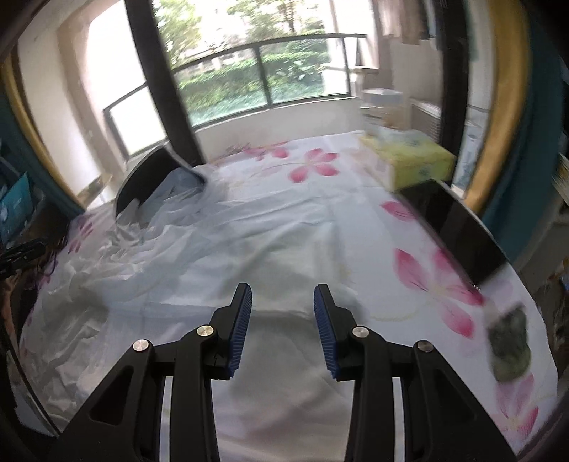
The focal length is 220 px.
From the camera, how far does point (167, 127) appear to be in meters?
0.430

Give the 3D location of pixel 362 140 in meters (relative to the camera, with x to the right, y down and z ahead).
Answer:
(0.118, -0.142, 0.289)

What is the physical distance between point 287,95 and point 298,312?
1.919m

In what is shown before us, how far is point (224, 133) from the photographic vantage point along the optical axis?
1647 millimetres

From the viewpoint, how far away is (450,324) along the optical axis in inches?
5.37

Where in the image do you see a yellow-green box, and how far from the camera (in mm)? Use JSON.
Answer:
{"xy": [408, 160], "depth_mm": 230}

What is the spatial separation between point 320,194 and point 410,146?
14.6cm

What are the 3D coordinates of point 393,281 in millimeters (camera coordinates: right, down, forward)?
(102, 43, 181)

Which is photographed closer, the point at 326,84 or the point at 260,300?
the point at 260,300

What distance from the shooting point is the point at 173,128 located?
0.435 meters

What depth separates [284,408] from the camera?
12.8cm

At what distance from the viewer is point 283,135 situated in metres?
1.731

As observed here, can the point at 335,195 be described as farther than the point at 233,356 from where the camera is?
Yes

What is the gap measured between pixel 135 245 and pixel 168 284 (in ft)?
0.446

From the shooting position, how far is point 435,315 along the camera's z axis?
14.7cm

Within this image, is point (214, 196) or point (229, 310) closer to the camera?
point (229, 310)

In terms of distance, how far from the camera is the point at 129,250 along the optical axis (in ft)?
0.983

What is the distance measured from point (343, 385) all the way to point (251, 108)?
194.9 centimetres
